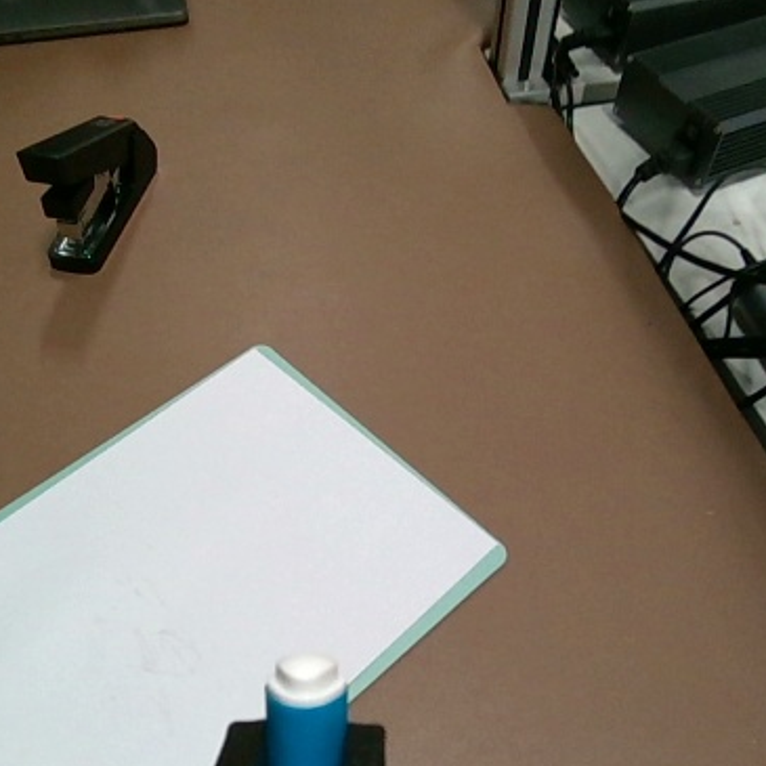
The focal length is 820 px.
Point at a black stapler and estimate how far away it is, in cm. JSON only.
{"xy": [99, 164], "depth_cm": 57.2}
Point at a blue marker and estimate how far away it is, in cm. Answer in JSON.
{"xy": [305, 693], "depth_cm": 15.0}
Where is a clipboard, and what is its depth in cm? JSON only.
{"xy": [80, 645], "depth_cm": 42.1}
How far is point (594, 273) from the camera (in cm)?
58.6
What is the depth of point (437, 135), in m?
0.68
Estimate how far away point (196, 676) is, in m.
0.41
